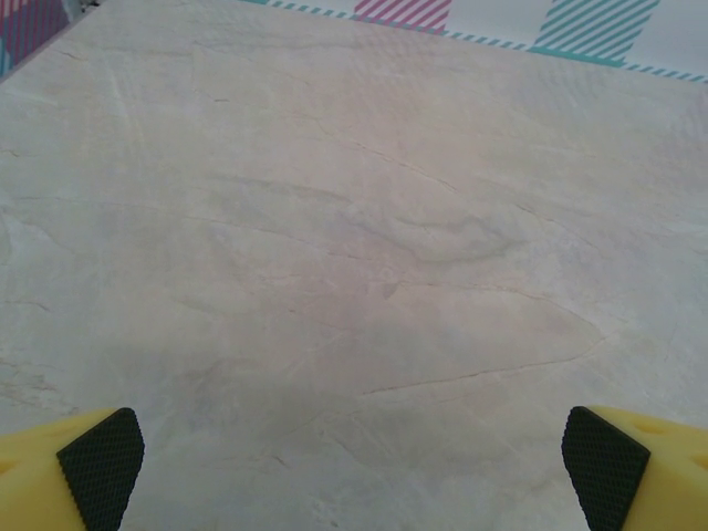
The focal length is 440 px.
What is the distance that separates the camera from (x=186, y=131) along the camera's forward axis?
26.1cm

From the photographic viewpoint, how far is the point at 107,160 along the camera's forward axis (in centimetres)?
23.8

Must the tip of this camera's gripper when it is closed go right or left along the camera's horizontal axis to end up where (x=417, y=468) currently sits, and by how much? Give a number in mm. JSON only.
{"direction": "right", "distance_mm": 25}

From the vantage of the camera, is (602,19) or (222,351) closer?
(222,351)

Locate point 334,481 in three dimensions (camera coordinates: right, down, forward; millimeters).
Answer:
(-5, 75, 151)

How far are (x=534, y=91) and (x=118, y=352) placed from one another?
1.097 feet

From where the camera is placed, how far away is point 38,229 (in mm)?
205

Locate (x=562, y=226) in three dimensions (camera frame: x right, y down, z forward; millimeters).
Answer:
(122, -23, 245)

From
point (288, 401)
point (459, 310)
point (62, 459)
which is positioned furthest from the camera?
point (459, 310)

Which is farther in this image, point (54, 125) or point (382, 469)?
point (54, 125)

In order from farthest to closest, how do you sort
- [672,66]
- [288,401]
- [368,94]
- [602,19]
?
[672,66]
[602,19]
[368,94]
[288,401]

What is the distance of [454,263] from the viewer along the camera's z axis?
0.220 m

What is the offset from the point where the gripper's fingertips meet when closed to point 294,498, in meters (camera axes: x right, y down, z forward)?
(-0.019, 0.044, 0.054)

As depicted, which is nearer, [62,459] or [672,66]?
[62,459]

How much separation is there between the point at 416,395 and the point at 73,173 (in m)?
0.209

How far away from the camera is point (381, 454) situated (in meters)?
0.159

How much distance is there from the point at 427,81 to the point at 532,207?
5.43 inches

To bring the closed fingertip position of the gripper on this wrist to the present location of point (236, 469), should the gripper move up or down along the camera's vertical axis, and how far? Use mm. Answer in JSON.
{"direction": "down", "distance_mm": 35}

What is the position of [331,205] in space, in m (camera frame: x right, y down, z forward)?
(-0.009, -0.033, 0.235)

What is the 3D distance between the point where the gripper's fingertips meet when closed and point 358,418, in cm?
7.7

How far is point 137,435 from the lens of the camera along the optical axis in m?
0.092

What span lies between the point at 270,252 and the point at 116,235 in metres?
0.074

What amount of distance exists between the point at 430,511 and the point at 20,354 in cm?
16.5

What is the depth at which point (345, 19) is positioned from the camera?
1.250 ft

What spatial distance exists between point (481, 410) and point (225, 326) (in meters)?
0.111

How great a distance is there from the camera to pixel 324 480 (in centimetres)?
15.1

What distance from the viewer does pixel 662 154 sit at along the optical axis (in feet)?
0.991
